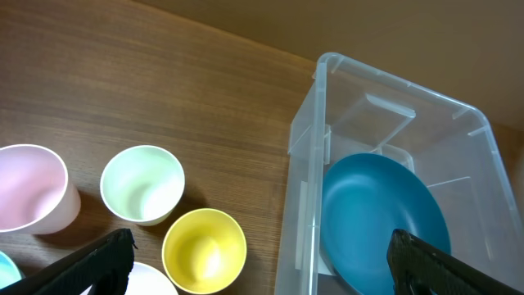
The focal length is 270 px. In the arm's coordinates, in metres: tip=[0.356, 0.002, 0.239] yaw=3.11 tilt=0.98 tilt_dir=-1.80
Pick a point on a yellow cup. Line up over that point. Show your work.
Yellow cup: at (205, 248)
Going straight down, the gripper lands at: (200, 275)
Error right in the image ≈ 0.001 m
Error up in the image ≈ 0.030 m
Image right, in the arm's axes = (cos(yaw), sin(yaw)) = (cos(3.11), sin(3.11)) = (-1.000, 0.032)
Image up, in the arm's axes = (-sin(yaw), cos(yaw)) = (-0.032, -1.000)
Move = error right × image right + error up × image up = 0.001 × (-1.000, 0.032) + 0.030 × (-0.032, -1.000) = (-0.002, -0.030) m
New position = tip + move = (0.356, 0.002) + (-0.002, -0.030) = (0.354, -0.028) m
Distance to move = √((-0.002)² + (-0.030)²) = 0.030 m
Lined up before moving (within 0.02 m)? 0.030 ≥ 0.02, so no
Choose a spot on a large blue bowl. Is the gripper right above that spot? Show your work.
Large blue bowl: at (377, 199)
Going straight down, the gripper lands at: (200, 275)
Error right in the image ≈ 0.254 m
Error up in the image ≈ 0.113 m
Image right, in the arm's axes = (cos(yaw), sin(yaw)) = (cos(3.11), sin(3.11)) = (-1.000, 0.032)
Image up, in the arm's axes = (-sin(yaw), cos(yaw)) = (-0.032, -1.000)
Move = error right × image right + error up × image up = 0.254 × (-1.000, 0.032) + 0.113 × (-0.032, -1.000) = (-0.258, -0.105) m
New position = tip + move = (0.356, 0.002) + (-0.258, -0.105) = (0.098, -0.103) m
Distance to move = √((-0.258)² + (-0.105)²) = 0.279 m
Lined up (within 0.02 m)? 0.279 ≥ 0.02, so no
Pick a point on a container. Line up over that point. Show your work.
Container: at (368, 113)
Going straight down, the gripper lands at: (200, 275)
Error right in the image ≈ 0.221 m
Error up in the image ≈ 0.229 m
Image right, in the arm's axes = (cos(yaw), sin(yaw)) = (cos(3.11), sin(3.11)) = (-1.000, 0.032)
Image up, in the arm's axes = (-sin(yaw), cos(yaw)) = (-0.032, -1.000)
Move = error right × image right + error up × image up = 0.221 × (-1.000, 0.032) + 0.229 × (-0.032, -1.000) = (-0.228, -0.222) m
New position = tip + move = (0.356, 0.002) + (-0.228, -0.222) = (0.128, -0.220) m
Distance to move = √((-0.228)² + (-0.222)²) = 0.318 m
Lined up before moving (within 0.02 m)? 0.318 ≥ 0.02, so no
